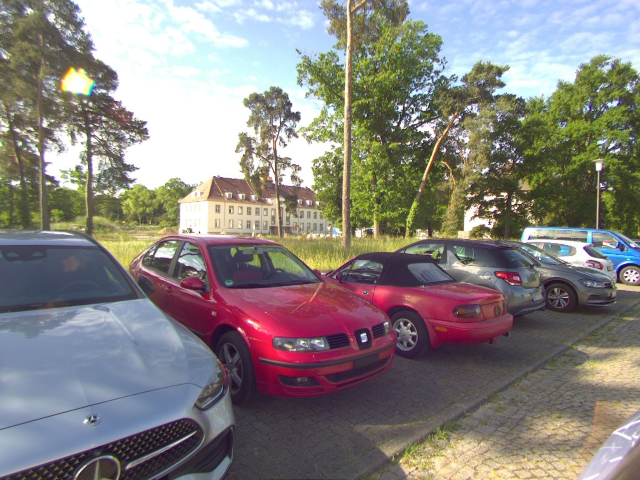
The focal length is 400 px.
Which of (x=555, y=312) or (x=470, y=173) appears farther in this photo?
(x=470, y=173)

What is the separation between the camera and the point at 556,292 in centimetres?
888

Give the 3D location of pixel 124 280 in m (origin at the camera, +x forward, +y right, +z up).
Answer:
(3.26, -1.64, -0.32)

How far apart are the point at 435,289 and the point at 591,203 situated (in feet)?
201

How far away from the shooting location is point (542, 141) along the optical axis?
60254 mm

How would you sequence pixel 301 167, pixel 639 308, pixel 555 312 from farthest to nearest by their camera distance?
pixel 301 167, pixel 639 308, pixel 555 312

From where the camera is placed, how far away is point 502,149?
5361cm

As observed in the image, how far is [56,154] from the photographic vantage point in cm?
4117

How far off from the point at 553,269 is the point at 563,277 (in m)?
0.26

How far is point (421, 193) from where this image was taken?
4502cm

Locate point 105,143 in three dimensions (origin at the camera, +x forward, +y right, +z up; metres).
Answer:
(42.01, -23.14, 9.99)

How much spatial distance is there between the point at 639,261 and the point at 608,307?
23.0 ft

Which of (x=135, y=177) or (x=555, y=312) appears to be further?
(x=135, y=177)

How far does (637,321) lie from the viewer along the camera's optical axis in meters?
7.81

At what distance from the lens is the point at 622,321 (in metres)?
7.89

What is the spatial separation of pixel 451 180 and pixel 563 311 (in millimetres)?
37995

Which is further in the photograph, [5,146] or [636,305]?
[5,146]

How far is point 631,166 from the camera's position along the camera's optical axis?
201 feet

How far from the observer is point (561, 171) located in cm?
6136

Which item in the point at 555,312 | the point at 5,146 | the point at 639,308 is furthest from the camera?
the point at 5,146

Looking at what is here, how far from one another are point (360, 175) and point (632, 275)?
35687 millimetres

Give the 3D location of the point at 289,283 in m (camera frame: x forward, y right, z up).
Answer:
(4.16, -0.32, -0.44)

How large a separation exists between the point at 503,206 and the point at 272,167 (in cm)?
3097
